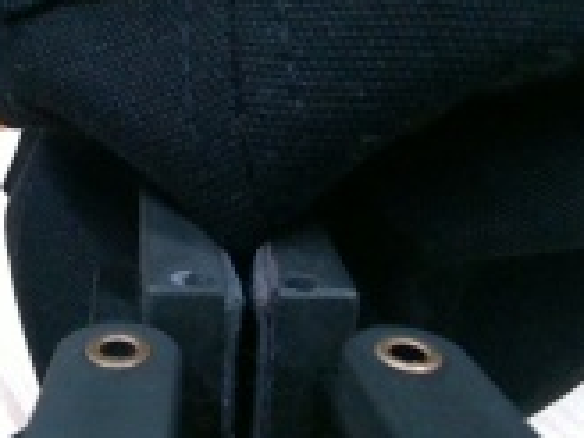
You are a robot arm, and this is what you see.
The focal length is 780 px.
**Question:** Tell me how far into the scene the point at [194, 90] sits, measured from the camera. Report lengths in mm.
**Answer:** I'd estimate 79 millimetres.

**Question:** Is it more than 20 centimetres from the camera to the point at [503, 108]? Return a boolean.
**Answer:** False

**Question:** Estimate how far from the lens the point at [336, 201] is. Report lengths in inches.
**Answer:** Close to 3.9 inches.

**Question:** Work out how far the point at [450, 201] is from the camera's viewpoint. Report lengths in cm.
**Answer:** 9.6 centimetres or so.

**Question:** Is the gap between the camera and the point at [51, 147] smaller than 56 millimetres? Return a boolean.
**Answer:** False

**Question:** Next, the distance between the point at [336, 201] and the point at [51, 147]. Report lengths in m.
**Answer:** Just about 0.039 metres.

